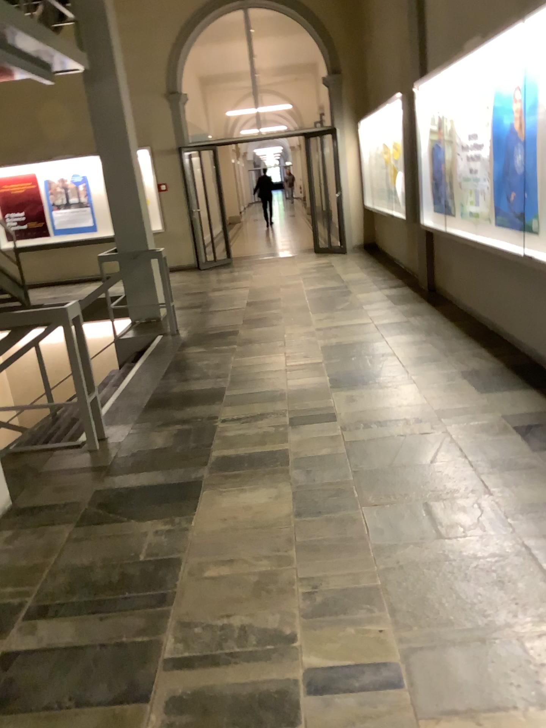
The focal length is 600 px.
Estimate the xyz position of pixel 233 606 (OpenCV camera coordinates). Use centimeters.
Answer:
(-15, 88, 217)

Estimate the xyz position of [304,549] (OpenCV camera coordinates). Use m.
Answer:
(0.12, 0.76, 2.46)

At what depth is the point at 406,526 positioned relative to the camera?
252cm

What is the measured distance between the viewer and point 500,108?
419 cm

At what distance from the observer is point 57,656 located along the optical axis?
204cm

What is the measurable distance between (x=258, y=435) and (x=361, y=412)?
2.15 ft

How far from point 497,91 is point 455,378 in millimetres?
2016

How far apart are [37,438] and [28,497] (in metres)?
0.91

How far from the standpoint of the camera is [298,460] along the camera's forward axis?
3221 mm

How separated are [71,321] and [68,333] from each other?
7 cm

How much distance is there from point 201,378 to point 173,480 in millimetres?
1651

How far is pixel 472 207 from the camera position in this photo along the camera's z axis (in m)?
4.90

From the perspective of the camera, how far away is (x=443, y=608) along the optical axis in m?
2.04

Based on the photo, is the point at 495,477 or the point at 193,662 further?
the point at 495,477

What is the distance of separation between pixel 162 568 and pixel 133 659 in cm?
48

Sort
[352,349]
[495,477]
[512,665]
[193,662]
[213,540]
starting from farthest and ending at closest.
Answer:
[352,349], [495,477], [213,540], [193,662], [512,665]

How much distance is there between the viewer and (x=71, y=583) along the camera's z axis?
95.4 inches

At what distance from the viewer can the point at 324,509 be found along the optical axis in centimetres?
273

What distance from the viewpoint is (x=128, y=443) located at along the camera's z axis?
3.72 metres

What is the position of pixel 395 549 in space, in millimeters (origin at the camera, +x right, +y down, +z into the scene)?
(479, 740, 2385)

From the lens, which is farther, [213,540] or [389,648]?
[213,540]

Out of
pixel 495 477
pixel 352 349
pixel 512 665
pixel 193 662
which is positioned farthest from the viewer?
pixel 352 349

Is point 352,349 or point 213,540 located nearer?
point 213,540
